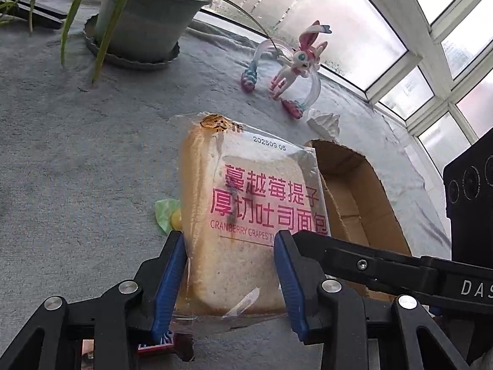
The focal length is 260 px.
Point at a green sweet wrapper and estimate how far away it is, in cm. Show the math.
Pixel: (164, 207)
Endpoints: (159, 226), (170, 198)
Apparent size = √((170 - 159)² + (226 - 198)²) = 30 px
Physical size ≈ 2.6 cm
Distance = focal length × physical size / apparent size = 260 × 2.6 / 30 = 22.5 cm
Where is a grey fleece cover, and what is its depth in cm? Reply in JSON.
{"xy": [28, 193], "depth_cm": 16.1}
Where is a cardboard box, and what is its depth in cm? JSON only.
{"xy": [360, 210], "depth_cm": 40.0}
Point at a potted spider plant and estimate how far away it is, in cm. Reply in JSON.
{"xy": [150, 2], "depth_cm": 24.0}
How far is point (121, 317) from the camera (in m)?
0.061
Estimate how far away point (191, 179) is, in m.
0.125
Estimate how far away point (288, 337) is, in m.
0.213
